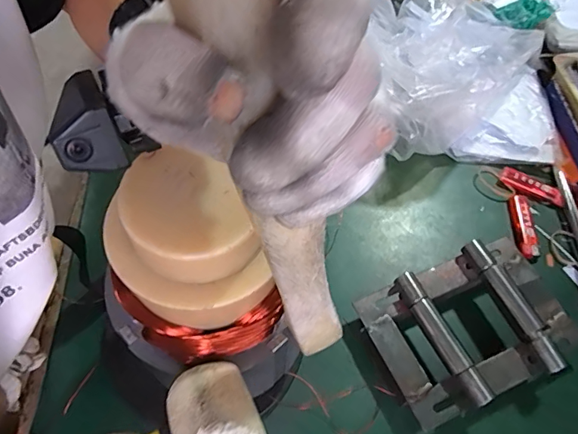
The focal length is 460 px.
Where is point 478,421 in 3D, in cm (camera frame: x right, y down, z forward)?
(18.0, 19.5, 43.6)

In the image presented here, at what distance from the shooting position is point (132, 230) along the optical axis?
0.784 ft

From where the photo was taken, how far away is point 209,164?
26.3 centimetres

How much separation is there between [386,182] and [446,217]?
0.277 ft

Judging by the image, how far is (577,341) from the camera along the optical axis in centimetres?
46.8

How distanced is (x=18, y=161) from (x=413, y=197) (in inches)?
18.21

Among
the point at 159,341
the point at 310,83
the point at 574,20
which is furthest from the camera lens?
the point at 574,20

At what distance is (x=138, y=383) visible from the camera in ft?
1.417

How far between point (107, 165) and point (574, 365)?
48.4 centimetres

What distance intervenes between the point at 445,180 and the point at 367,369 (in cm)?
27.5

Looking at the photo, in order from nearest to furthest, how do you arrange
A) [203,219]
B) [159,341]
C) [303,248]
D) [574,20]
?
[303,248]
[203,219]
[159,341]
[574,20]

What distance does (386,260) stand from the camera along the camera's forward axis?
531mm

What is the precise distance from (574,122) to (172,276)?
58.0 centimetres

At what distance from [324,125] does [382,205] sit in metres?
0.460

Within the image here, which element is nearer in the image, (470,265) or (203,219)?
(203,219)

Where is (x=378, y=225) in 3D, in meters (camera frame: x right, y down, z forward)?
(0.106, 0.011, 0.547)

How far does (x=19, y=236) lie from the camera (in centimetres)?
23.8

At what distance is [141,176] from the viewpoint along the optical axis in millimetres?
259

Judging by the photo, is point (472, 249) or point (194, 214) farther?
point (472, 249)

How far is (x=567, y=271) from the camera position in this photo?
21.16 inches

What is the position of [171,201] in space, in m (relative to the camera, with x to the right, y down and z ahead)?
(-0.065, -0.008, 0.251)

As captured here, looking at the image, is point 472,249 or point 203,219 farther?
point 472,249

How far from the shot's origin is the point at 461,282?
0.484 meters
